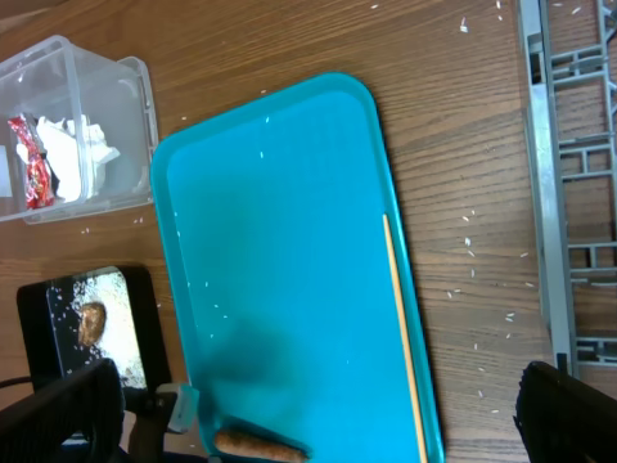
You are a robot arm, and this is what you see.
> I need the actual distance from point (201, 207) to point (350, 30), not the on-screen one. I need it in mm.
259mm
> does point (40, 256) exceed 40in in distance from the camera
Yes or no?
No
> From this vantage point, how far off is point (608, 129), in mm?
292mm
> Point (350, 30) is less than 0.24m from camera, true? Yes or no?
No
